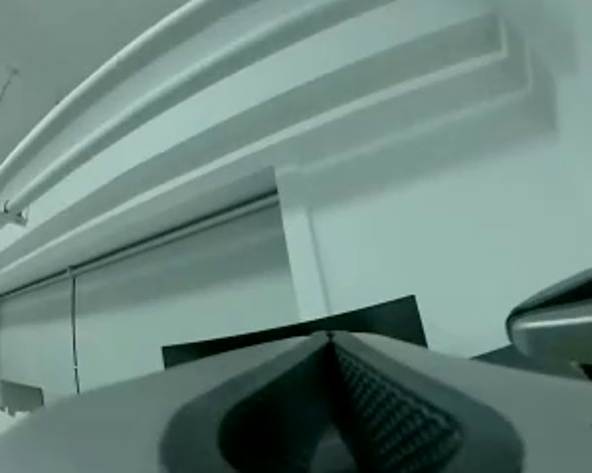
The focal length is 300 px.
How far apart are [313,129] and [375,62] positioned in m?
0.306

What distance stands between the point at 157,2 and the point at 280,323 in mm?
1942

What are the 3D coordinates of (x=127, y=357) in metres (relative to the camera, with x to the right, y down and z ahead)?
(-0.852, 0.632, 1.420)

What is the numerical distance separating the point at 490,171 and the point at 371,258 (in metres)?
0.433

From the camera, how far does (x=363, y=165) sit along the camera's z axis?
90.5 cm

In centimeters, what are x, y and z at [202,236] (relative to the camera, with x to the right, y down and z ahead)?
(-40.9, 0.6, 130.4)

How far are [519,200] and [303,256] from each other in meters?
0.658

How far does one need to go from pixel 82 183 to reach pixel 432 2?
1.761 m

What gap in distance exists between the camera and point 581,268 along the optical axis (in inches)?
24.25

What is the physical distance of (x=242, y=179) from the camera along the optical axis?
108.8 cm

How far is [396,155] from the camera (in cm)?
86.4

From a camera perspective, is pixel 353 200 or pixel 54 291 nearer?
pixel 353 200

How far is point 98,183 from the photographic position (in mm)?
1303

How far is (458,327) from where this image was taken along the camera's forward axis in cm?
74.0

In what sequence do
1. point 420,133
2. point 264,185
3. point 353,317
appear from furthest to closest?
point 264,185, point 420,133, point 353,317

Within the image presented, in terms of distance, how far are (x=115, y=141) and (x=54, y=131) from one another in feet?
0.781

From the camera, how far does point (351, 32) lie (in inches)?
33.19

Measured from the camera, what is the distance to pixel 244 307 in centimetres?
116.0

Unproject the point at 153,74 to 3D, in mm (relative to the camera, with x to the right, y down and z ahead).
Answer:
(-479, -514, 845)

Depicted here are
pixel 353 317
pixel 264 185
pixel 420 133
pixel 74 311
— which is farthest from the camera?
pixel 74 311

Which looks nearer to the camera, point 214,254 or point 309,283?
point 309,283

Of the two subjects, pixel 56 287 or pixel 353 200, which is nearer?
pixel 353 200

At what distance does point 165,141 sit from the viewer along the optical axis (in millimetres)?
1130
